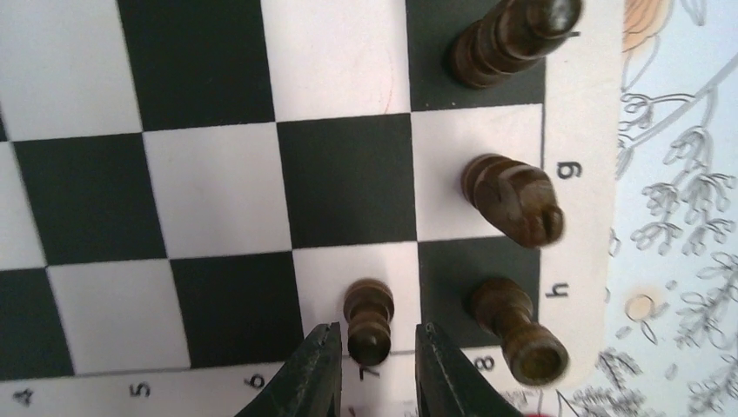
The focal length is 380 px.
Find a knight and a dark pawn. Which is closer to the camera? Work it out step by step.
Knight: at (513, 200), depth ≈ 7.7 cm
Dark pawn: at (369, 304), depth ≈ 10.5 cm
Compare the depths: 7.7 < 10.5
Closer to the camera: knight
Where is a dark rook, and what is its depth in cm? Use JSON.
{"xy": [513, 329], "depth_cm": 9.4}
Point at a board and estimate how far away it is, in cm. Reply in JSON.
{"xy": [218, 191], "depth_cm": 10.7}
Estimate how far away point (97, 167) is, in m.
0.105
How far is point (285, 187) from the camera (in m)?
0.107
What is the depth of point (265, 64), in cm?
10.0
